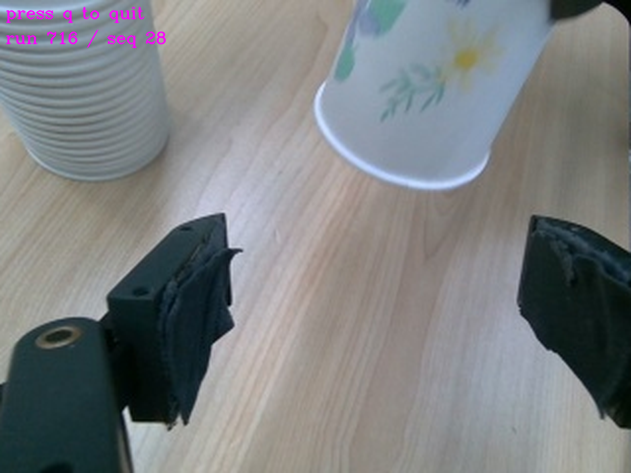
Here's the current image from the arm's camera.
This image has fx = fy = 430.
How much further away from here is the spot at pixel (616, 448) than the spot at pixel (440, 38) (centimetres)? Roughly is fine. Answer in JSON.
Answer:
{"estimate_cm": 9}
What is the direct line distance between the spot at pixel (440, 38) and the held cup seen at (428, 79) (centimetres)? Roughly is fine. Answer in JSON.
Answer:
{"estimate_cm": 1}
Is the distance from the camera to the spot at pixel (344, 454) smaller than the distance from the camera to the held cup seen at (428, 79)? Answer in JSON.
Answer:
{"estimate": false}
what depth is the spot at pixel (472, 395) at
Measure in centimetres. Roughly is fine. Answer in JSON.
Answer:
{"estimate_cm": 20}
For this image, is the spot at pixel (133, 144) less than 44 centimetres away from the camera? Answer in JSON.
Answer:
{"estimate": true}
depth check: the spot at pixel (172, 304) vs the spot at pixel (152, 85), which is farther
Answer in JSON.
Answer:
{"estimate": "spot at pixel (152, 85)"}
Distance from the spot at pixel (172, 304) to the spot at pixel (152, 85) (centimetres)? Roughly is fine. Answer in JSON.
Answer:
{"estimate_cm": 17}
